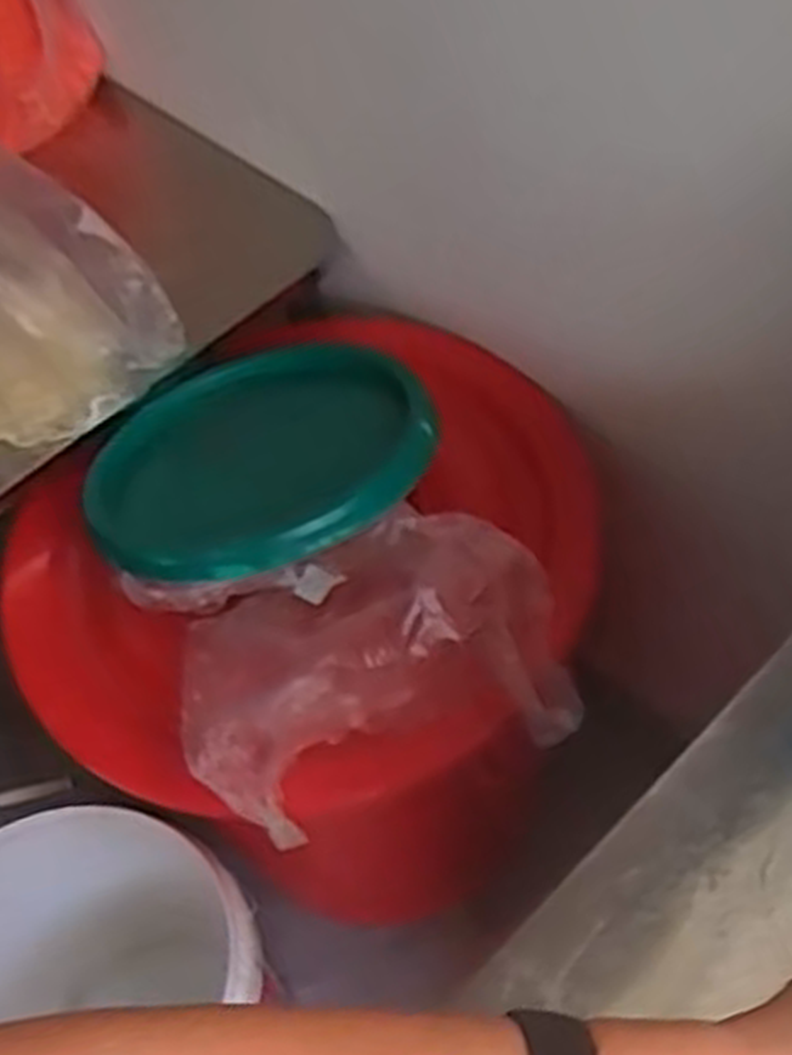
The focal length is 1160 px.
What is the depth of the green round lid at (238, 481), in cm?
94.9
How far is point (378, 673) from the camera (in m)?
0.803
